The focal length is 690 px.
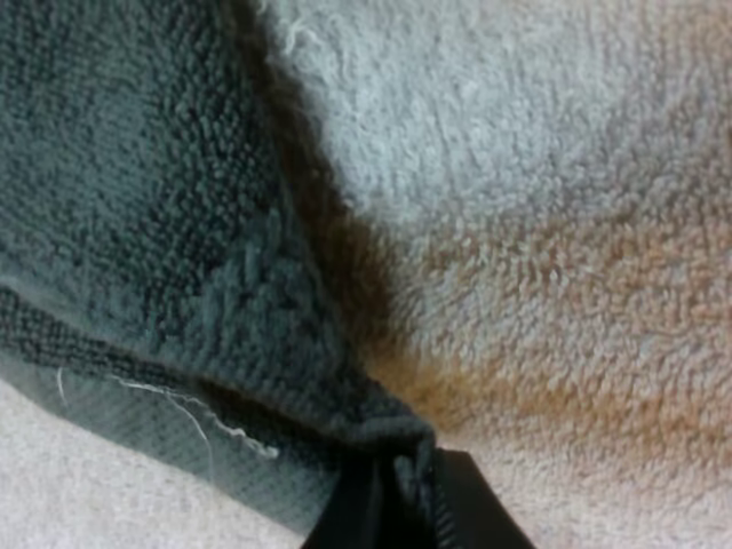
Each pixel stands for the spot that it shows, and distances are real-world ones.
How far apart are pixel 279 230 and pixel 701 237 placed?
80mm

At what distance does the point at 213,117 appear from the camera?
13.5cm

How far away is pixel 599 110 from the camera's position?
0.407 ft

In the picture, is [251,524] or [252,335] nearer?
[252,335]

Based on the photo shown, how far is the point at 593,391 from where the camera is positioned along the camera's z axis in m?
0.148

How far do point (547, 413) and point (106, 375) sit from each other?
0.321 feet

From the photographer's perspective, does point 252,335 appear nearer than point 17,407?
Yes

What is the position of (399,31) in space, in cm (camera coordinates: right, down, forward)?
(0.5, -4.6, 12.6)

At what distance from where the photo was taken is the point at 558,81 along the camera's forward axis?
123 mm

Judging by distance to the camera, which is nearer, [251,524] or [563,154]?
[563,154]

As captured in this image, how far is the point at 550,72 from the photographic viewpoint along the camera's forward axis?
123 millimetres

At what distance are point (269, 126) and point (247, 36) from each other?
0.017 meters

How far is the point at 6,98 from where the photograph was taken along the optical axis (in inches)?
5.63

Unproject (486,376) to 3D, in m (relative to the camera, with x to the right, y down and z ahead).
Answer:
(0.024, 0.020, 0.152)

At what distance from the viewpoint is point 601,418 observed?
15.0 cm

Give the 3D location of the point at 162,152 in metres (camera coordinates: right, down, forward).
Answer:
(-0.042, -0.026, 0.138)

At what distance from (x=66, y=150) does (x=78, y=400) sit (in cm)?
5.7

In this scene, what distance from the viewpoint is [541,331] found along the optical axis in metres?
0.144

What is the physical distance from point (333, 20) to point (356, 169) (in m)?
0.028

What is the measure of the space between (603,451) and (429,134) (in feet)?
0.258

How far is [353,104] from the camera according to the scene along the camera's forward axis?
0.133 meters
